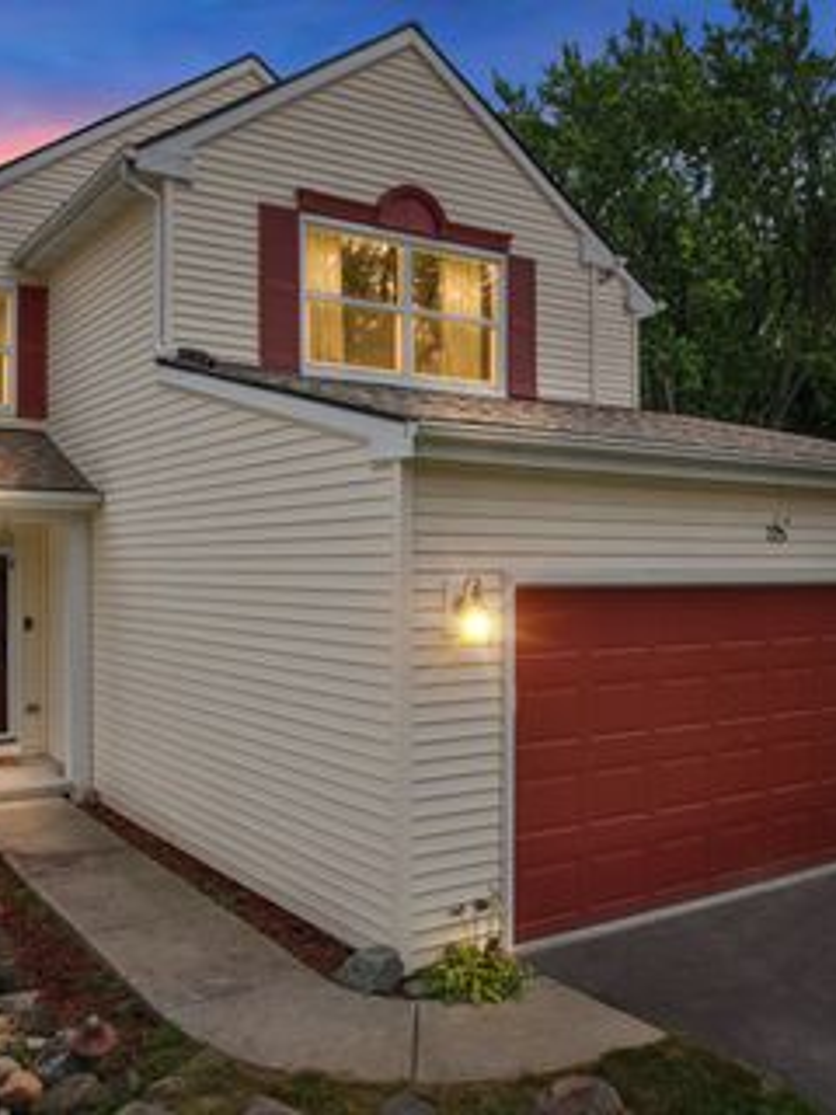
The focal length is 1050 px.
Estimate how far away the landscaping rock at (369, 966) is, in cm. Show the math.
Opposite edges: (334, 973), (405, 973)
True size ~ 39.5 cm
Size in the image = 405 - 334 = 71 px
Distance = focal length * true size / size in the image = 1050 * 39.5 / 71 = 584.2 cm
